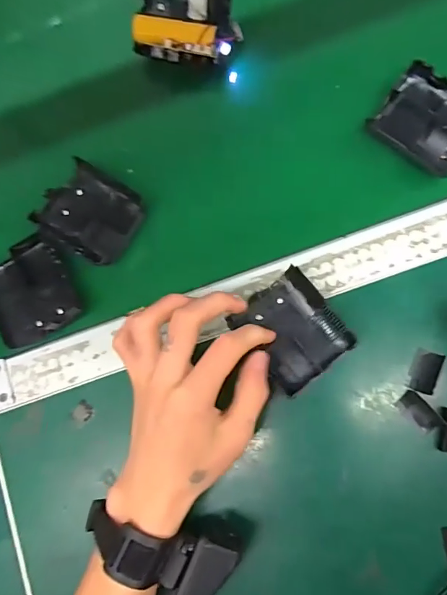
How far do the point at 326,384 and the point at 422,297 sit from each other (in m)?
0.10

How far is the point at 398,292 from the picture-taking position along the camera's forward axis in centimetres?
34.0

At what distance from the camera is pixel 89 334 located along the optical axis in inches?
15.04

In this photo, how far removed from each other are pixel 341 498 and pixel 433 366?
0.12 meters

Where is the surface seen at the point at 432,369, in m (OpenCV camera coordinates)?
(0.158, 0.055, 0.311)

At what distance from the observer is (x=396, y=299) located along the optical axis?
341 mm

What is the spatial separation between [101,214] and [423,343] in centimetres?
29.0

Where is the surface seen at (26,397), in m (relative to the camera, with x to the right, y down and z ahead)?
(-0.163, 0.085, 0.379)

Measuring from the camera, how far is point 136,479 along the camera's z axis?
11.69 inches

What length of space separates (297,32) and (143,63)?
149mm

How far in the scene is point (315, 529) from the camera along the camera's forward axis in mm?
324

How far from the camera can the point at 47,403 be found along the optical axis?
374 millimetres

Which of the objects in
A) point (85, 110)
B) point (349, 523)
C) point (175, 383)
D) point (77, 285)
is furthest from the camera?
point (85, 110)

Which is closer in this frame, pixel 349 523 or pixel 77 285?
pixel 349 523

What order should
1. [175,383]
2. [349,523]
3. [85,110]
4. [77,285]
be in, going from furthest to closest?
[85,110] > [77,285] > [349,523] > [175,383]

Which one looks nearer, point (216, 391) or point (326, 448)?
point (216, 391)

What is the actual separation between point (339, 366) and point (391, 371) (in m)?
0.04

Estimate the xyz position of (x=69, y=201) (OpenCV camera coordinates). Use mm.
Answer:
(-134, -83, 405)

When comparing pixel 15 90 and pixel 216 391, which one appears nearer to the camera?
pixel 216 391

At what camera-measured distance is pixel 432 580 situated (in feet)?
0.96

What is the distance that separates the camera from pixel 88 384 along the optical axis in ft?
1.22

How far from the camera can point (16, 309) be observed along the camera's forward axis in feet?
1.27

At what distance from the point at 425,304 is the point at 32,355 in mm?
330
